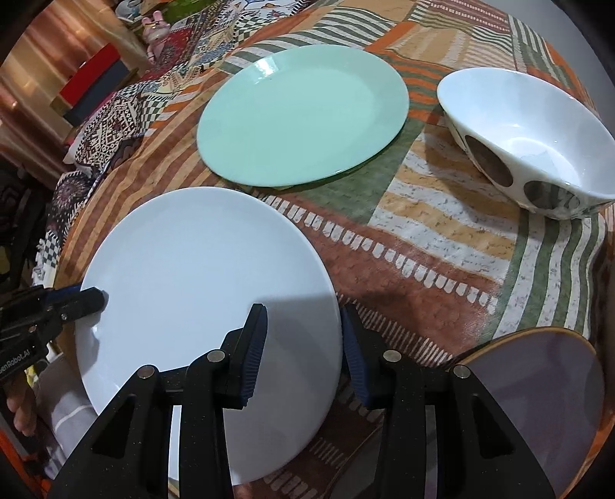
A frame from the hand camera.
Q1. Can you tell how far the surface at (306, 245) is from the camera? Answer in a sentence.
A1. It's roughly 12.1 cm from the lens.

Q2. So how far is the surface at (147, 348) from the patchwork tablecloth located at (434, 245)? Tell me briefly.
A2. Roughly 18.4 cm.

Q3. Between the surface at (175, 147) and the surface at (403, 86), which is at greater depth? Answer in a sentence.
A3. The surface at (175, 147) is more distant.

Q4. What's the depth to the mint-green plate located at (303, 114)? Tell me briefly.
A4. 16.6 cm from the camera.

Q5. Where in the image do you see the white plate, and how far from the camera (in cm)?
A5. (200, 284), 13.5 cm

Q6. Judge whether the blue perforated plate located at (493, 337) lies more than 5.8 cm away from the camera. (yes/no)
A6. I don't see any blue perforated plate in this image.

